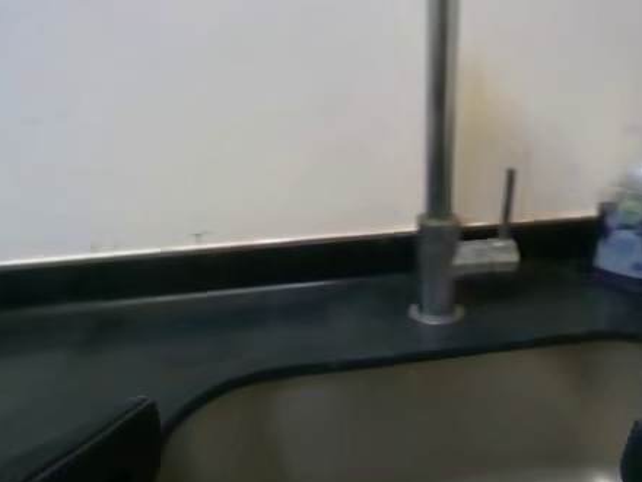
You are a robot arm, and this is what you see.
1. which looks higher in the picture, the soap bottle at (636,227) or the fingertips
The soap bottle at (636,227).
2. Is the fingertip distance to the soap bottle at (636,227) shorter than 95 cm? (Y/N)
Y.
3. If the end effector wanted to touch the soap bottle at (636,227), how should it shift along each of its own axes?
22.1 cm to the right, 10.0 cm down, 34.2 cm forward.
